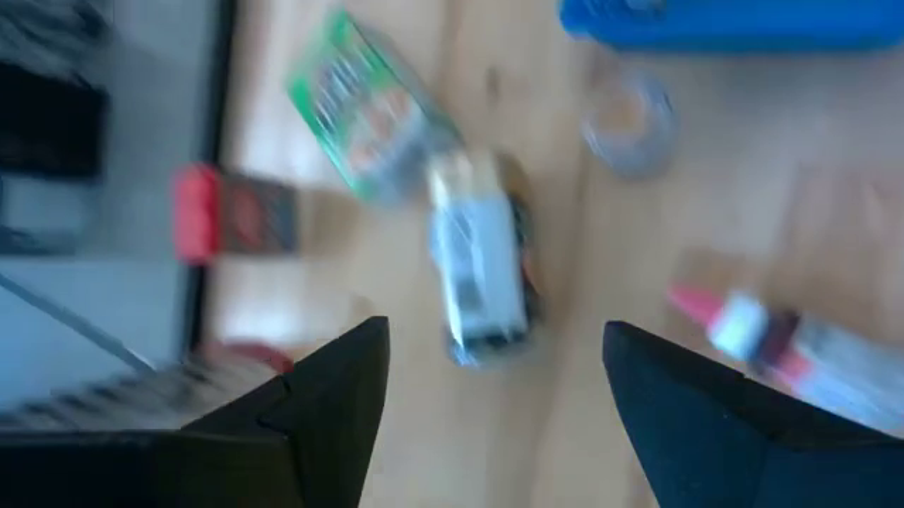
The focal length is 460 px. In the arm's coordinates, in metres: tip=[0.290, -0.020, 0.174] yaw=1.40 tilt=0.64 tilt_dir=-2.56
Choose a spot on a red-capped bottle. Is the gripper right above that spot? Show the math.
Red-capped bottle: pixel (770, 339)
Where the gripper would land: (613, 319)
Error right in the picture: about 0.072 m
Error up in the picture: about -0.008 m
Picture right, in the arm's axes = (cos(yaw), sin(yaw)) = (cos(1.40), sin(1.40)) = (0.170, 0.985)
Picture up, in the arm's axes = (-sin(yaw), cos(yaw)) = (-0.985, 0.170)
Move = error right * picture right + error up * picture up = 0.072 * (0.170, 0.985) + (-0.008) * (-0.985, 0.170) = (0.020, 0.070) m
New position = tip + move = (0.290, -0.020) + (0.020, 0.070) = (0.310, 0.050) m
Distance to move = sqrt(0.020^2 + 0.070^2) = 0.073 m
Lined up (within 0.02 m)? 0.073 >= 0.02, so no
